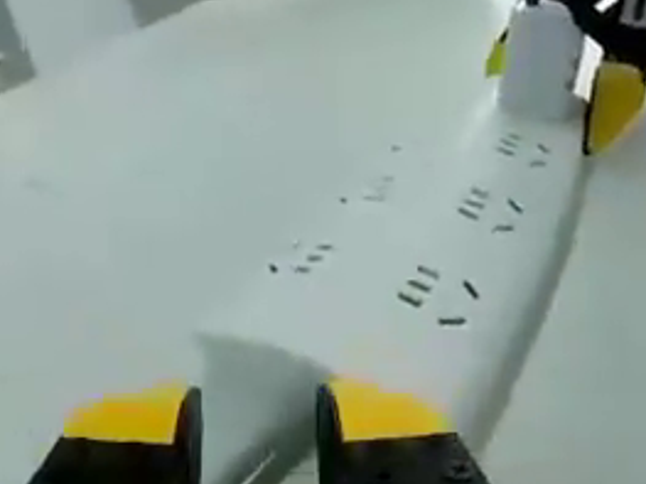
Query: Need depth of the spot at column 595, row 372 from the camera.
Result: about 5.5 in
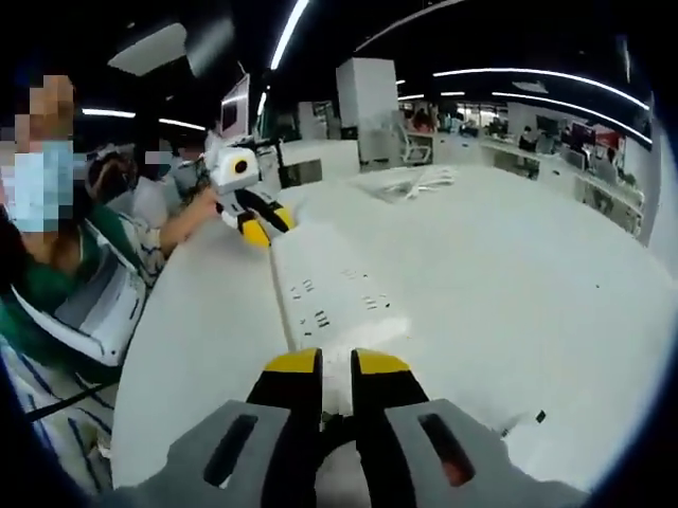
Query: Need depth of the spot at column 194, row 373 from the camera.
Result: about 6.2 in
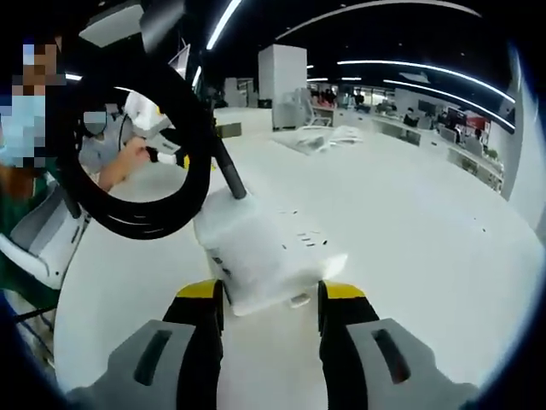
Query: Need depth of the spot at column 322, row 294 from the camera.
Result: about 3.7 in
